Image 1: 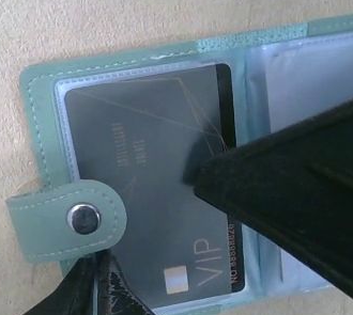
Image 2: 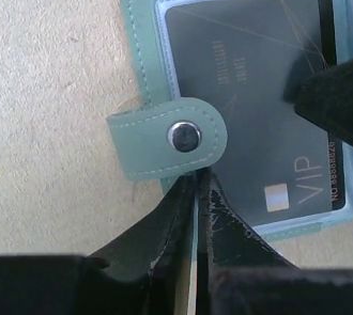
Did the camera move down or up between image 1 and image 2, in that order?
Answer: down
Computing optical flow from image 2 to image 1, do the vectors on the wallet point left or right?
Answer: left
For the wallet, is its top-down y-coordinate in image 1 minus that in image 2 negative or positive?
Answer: positive
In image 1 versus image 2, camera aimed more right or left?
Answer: right
